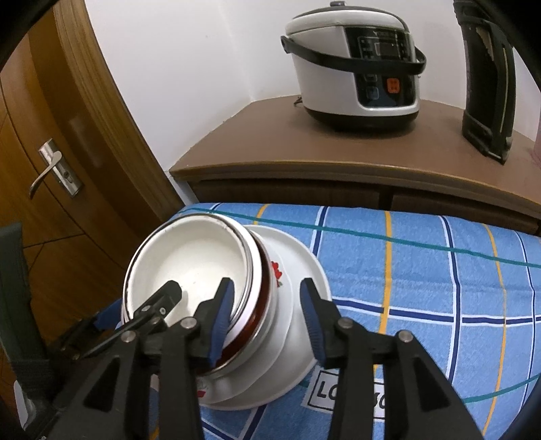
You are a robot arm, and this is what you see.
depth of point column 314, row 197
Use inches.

11.3 in.

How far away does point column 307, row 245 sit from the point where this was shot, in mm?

219 mm.

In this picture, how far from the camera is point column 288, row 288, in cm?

15.5 cm.

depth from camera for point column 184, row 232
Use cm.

16.6 cm.

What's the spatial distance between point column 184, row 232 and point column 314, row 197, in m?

0.190 m.

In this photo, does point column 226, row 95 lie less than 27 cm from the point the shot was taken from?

No.

